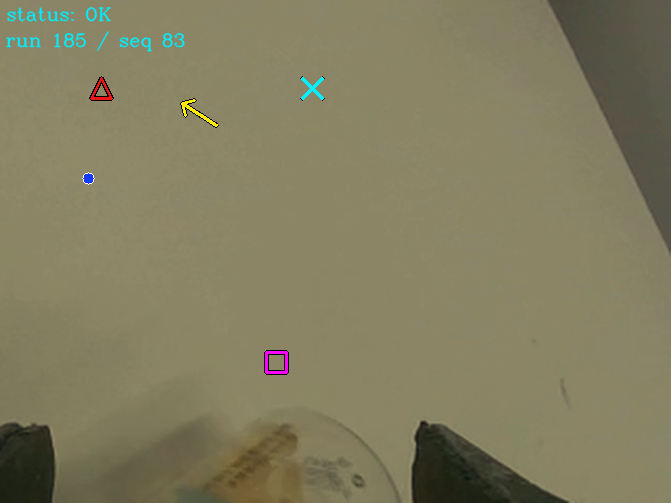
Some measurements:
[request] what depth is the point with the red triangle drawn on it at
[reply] 24.5 centimetres
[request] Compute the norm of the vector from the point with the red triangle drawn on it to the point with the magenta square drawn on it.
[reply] 9.8 centimetres
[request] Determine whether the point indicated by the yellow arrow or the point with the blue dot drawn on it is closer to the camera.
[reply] the point with the blue dot drawn on it
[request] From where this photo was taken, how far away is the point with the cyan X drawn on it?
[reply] 31.6 centimetres
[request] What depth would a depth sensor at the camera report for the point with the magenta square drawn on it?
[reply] 24.9 centimetres
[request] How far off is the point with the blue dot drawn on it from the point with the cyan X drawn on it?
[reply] 11.3 centimetres
